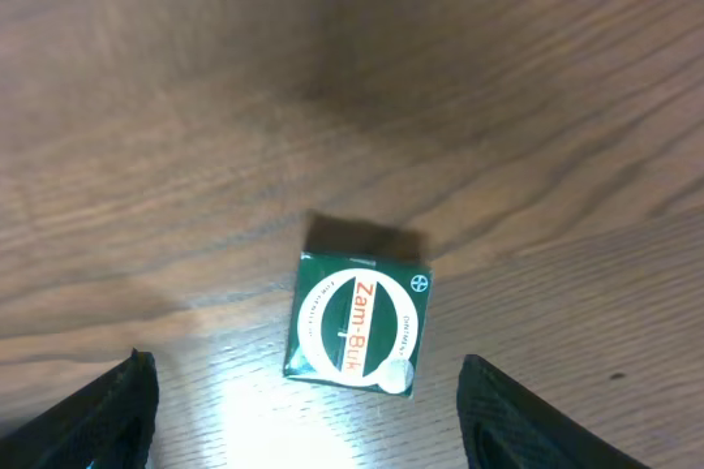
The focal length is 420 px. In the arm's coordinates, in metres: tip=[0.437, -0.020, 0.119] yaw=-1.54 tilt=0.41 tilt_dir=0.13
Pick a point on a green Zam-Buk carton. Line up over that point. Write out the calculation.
Green Zam-Buk carton: at (359, 325)
Where the gripper would land: (316, 302)
Error right in the image ≈ 0.020 m
Error up in the image ≈ -0.011 m
Image right, in the arm's axes = (cos(yaw), sin(yaw)) = (cos(-1.54), sin(-1.54)) = (0.031, -1.000)
Image up, in the arm's axes = (-sin(yaw), cos(yaw)) = (1.000, 0.031)
Move = error right × image right + error up × image up = 0.020 × (0.031, -1.000) + (-0.011) × (1.000, 0.031) = (-0.010, -0.020) m
Goal = tip + move = (0.437, -0.020) + (-0.010, -0.020) = (0.427, -0.040) m
Length of the move = √((-0.010)² + (-0.020)²) = 0.022 m
Lined up before moving (within 0.02 m)? 0.022 ≥ 0.02, so no
